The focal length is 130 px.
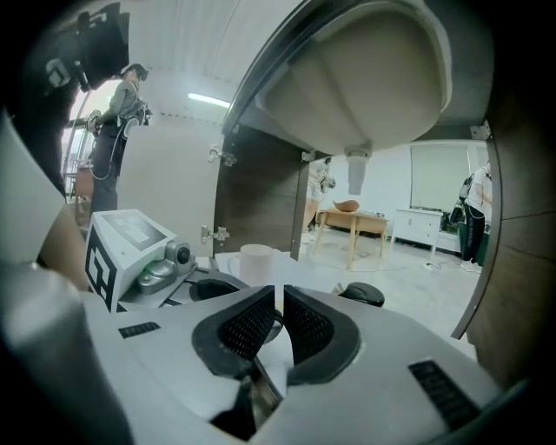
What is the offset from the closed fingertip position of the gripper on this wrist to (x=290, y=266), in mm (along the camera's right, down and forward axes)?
(50, 112, 364)

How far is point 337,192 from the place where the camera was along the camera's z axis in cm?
408.1

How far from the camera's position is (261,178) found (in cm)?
54.4

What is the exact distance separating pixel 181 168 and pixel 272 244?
0.488 m

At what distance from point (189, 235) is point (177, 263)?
0.366 meters

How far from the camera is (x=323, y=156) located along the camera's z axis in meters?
0.586

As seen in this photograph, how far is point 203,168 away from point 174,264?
0.403 meters

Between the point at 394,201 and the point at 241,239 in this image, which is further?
the point at 394,201

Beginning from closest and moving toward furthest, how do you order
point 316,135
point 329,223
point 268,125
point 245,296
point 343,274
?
point 245,296 < point 316,135 < point 268,125 < point 343,274 < point 329,223

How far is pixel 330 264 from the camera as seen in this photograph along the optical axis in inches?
41.40

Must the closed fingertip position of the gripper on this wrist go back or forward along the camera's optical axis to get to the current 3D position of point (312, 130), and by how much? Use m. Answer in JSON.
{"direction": "forward", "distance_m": 0.183}

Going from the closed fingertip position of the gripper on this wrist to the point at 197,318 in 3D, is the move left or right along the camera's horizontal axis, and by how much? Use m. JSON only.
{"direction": "left", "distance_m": 0.032}

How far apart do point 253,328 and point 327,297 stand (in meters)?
0.053

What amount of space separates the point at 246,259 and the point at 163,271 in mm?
204

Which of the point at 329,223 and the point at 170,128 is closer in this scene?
the point at 170,128

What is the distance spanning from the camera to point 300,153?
0.633 m

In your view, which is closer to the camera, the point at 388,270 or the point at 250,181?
the point at 250,181

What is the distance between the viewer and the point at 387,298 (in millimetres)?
549

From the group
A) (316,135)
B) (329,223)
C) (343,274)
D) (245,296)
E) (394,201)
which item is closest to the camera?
(245,296)

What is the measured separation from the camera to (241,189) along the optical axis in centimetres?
50.6

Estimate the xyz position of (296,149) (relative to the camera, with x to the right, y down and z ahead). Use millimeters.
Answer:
(91, -367, 618)

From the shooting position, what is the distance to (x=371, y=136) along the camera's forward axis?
8.44 inches

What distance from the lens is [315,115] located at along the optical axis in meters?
0.231

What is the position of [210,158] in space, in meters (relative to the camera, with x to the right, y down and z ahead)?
(-0.238, -0.221, 0.402)

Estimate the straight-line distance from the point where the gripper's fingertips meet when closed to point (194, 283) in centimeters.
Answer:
8.0

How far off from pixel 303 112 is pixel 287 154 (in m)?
0.358

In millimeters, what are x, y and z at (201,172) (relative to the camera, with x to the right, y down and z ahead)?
(-266, -169, 395)
